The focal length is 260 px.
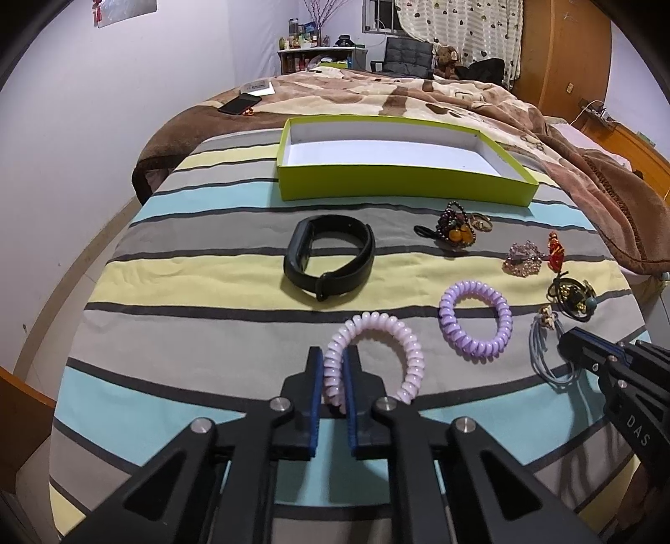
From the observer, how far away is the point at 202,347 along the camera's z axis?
5.05 inches

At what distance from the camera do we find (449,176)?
0.20 m

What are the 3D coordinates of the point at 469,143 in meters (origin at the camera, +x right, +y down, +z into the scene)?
(0.202, -0.212, 0.296)

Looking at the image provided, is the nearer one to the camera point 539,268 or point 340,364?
point 340,364

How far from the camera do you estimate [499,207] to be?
21.5cm

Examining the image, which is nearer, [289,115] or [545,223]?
[545,223]

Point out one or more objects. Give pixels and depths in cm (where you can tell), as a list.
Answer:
- black wristband (330, 255): 17.0 cm
- pale pink coil hair tie (395, 331)
- empty lime-green box (398, 184): 20.3 cm

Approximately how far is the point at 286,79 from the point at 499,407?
121.5 cm

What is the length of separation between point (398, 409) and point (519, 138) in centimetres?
100.7

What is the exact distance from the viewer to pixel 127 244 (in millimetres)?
183

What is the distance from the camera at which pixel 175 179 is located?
251mm

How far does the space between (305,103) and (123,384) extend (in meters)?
0.80

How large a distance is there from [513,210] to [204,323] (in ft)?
0.97

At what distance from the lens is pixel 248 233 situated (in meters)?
0.18

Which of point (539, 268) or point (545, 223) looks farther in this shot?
point (545, 223)

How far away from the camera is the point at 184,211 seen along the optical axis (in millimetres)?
207

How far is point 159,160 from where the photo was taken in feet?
1.73

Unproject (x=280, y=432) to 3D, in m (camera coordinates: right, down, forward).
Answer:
(-0.016, 0.044, 0.069)
